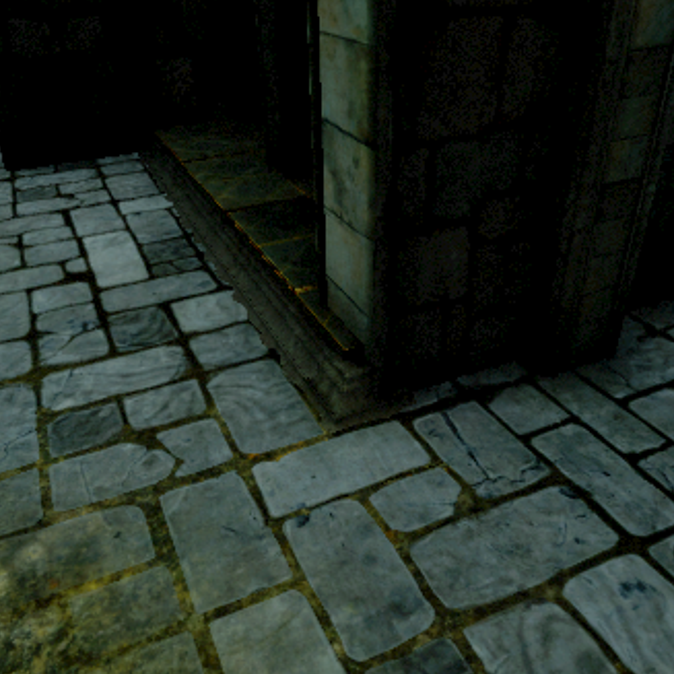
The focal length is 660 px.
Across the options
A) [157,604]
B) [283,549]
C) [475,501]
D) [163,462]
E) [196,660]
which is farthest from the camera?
[163,462]

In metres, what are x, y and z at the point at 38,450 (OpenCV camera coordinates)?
(-1.64, 0.62, 3.60)

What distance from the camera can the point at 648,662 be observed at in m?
2.53

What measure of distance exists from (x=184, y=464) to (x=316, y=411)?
0.81 meters

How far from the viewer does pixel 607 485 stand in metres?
3.30

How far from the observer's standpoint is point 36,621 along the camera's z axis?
2.71 m

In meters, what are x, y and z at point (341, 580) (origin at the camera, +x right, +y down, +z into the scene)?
(0.01, 1.05, 2.86)

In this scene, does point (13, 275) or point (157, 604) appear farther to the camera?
point (13, 275)

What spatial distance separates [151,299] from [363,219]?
2.21m

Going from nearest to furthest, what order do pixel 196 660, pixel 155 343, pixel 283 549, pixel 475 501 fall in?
pixel 196 660, pixel 283 549, pixel 475 501, pixel 155 343

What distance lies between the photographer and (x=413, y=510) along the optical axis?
3188 mm

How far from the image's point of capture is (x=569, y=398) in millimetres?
3901

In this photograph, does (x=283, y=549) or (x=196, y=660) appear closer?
(x=196, y=660)

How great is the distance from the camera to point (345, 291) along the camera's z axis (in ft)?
13.1

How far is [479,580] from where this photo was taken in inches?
112

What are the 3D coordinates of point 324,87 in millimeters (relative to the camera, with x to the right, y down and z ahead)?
(-73, -1351, 3551)

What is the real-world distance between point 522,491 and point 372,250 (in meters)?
1.44

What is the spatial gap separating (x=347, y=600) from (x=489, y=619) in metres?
0.58

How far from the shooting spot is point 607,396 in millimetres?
3913

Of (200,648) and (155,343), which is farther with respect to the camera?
(155,343)

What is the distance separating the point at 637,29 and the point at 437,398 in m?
2.14

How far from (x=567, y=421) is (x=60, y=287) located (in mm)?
3909

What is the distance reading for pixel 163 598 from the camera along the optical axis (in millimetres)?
2788
